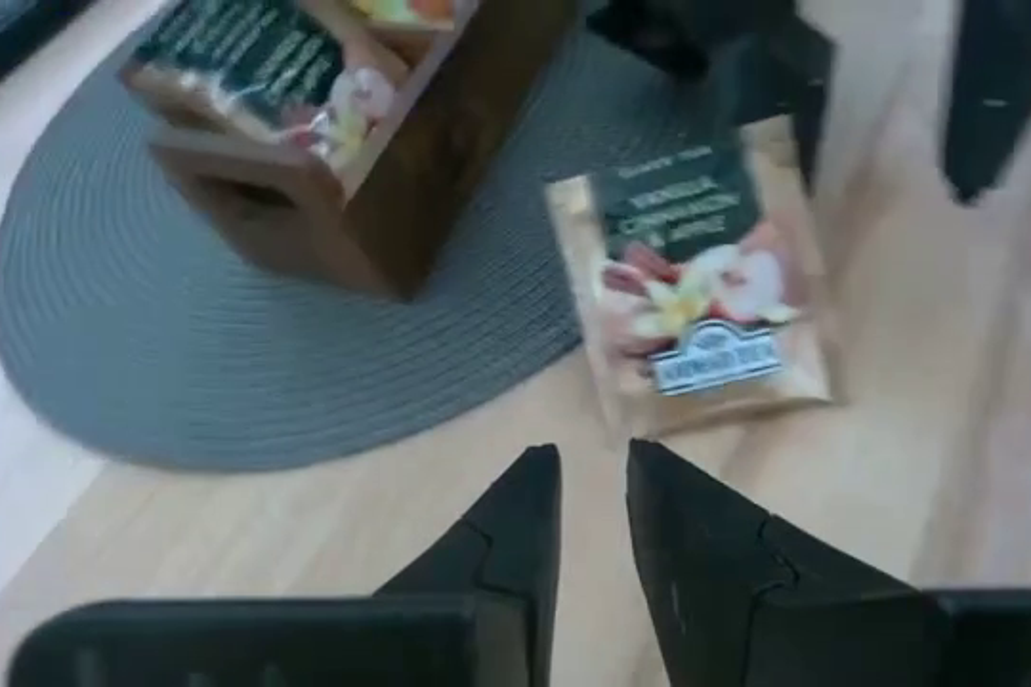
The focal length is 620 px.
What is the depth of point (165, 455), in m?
0.209
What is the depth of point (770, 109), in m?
0.166
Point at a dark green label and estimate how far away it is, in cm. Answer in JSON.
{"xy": [674, 201], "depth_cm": 16.2}
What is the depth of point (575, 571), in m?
0.159
